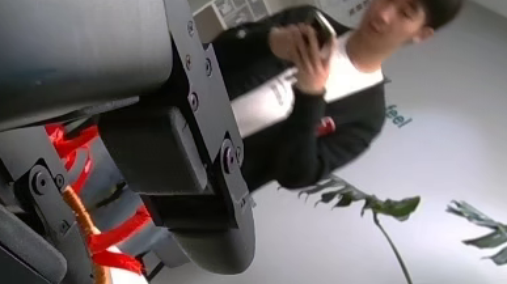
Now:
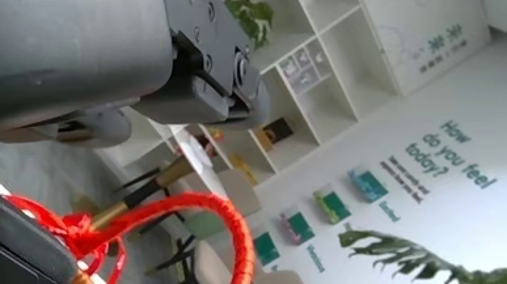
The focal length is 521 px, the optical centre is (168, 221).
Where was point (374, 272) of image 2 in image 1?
[299, 202]
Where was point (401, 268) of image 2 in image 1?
[322, 198]
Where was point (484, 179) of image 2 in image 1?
[401, 119]
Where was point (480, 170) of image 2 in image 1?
[397, 111]
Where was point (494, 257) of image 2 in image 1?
[406, 190]
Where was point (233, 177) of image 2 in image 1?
hidden
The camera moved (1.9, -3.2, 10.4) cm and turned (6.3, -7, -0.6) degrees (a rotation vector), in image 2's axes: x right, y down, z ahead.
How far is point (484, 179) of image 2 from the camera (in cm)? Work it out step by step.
Match in image 1: (401, 119)
Lens distortion: small
Corrected for the turn = (401, 119) rotated by (-6.3, 7, 0.6) degrees = (479, 176)
Shift in x = 479 - 484 = -5 px, too small to triangulate
Estimated depth ~ 302.2 cm
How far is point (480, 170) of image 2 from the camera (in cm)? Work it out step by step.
Match in image 1: (397, 111)
Lens distortion: small
Corrected for the turn = (397, 111) rotated by (-6.3, 7, 0.6) degrees = (474, 168)
Shift in x = 474 - 480 = -6 px, too small to triangulate
Estimated depth ~ 307.5 cm
